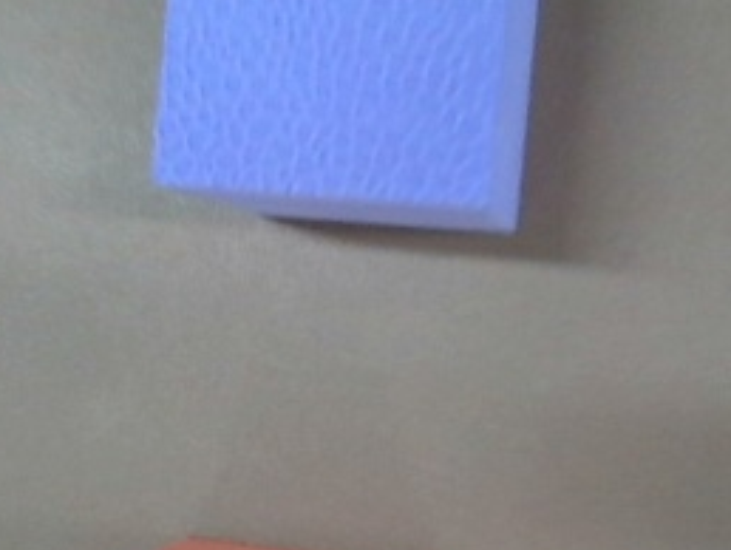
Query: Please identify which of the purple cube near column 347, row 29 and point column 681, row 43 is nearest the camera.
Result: purple cube near column 347, row 29
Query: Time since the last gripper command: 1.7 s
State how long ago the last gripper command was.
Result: 1.7 s
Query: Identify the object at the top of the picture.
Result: It is a blue-purple block with a bumpy, pebbled surface.
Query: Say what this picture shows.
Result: A textured blue-purple block rests on a plain grayish-tan surface, with a bit of something orange-red showing at the bottom edge.
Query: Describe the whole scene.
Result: A blue-purple block with a pebbled face and smooth sides extends past the top edge of the view, casting a soft shadow on a plain grayish-tan surface. Most of the rest of the surface is empty, apart from a sliver of something orange-red at the bottom edge.
